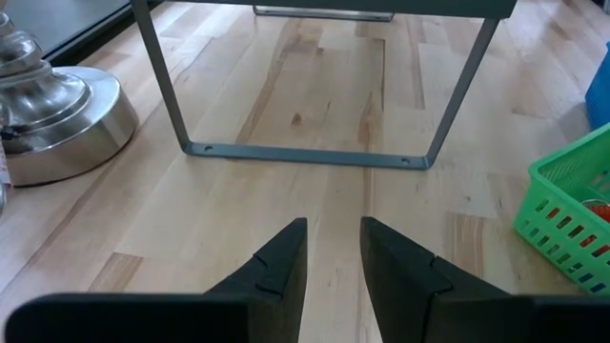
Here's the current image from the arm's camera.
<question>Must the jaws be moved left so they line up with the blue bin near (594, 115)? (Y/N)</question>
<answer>N</answer>
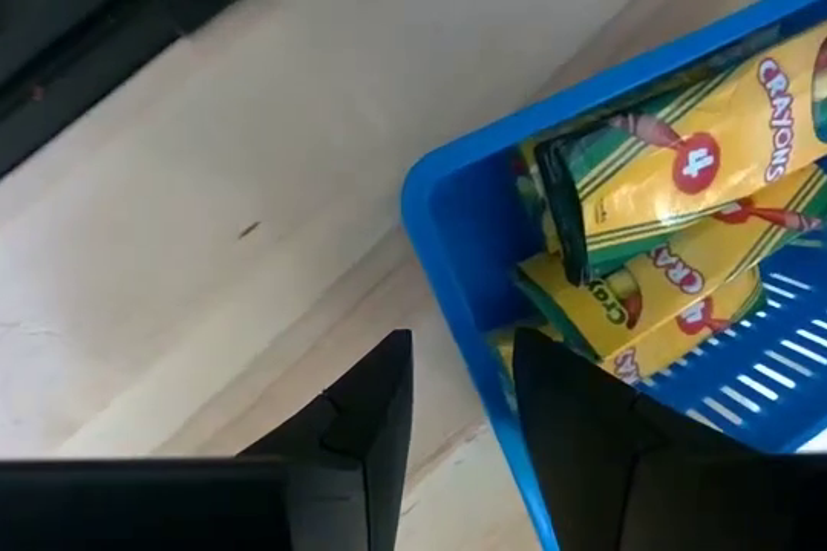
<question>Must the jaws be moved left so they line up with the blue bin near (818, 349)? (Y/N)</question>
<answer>N</answer>
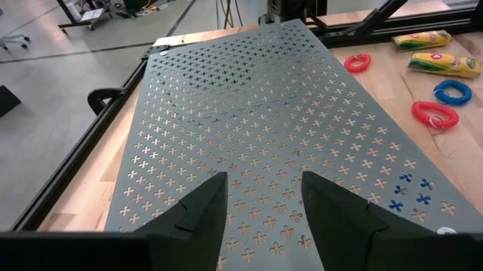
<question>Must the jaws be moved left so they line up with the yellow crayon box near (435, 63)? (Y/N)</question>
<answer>N</answer>
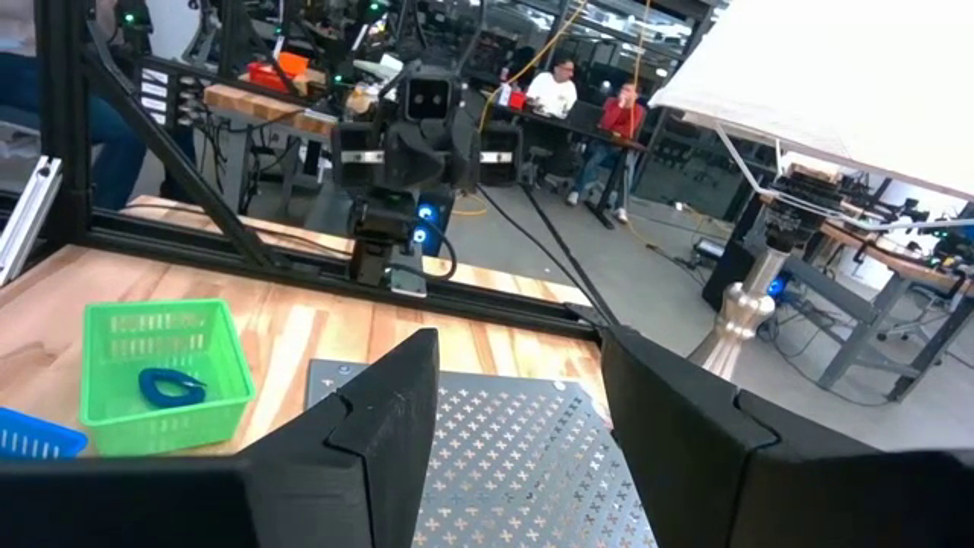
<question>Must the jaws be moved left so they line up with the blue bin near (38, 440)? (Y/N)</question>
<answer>Y</answer>
